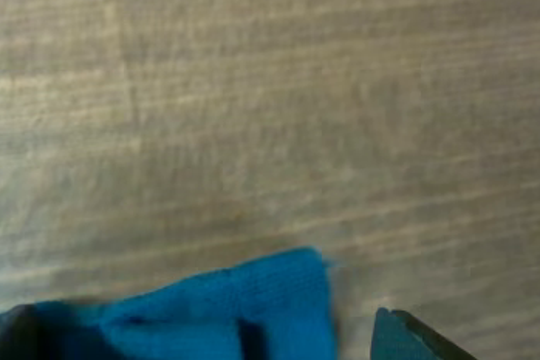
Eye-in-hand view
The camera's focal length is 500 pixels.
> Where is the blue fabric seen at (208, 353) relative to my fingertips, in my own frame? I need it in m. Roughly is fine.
left: 0.00 metres, down: 0.01 metres, forward: 0.00 metres
